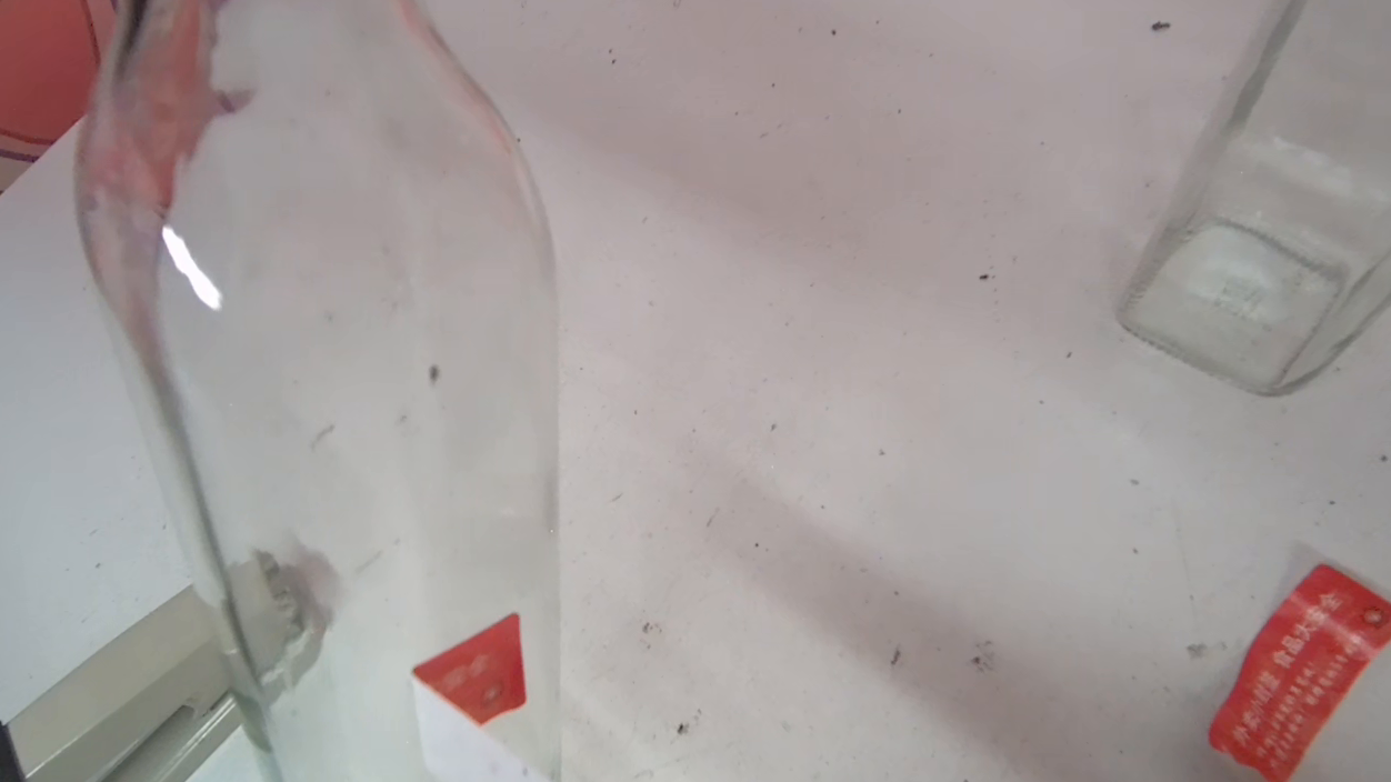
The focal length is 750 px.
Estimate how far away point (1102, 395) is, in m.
0.24
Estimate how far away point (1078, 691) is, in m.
0.21
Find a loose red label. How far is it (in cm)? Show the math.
Pixel: (1308, 685)
Endpoints: (1233, 760), (1367, 587)
Span in the image = √((1367 - 1233)² + (760 - 587)²) = 219 px
True span ≈ 5.5 cm
Distance = focal length × true span / span in the image = 750 × 5.5 / 219 = 18.8 cm
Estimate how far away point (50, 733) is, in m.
0.23
